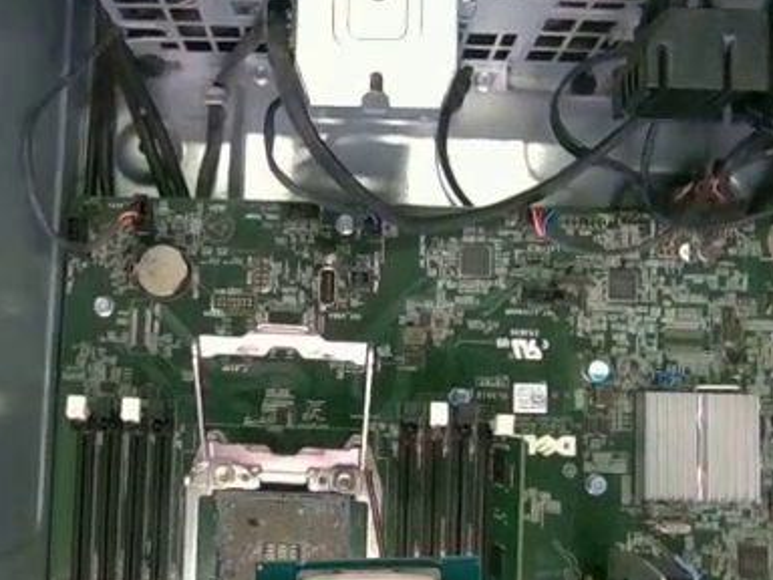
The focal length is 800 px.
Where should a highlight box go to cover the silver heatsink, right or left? right
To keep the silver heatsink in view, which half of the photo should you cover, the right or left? left
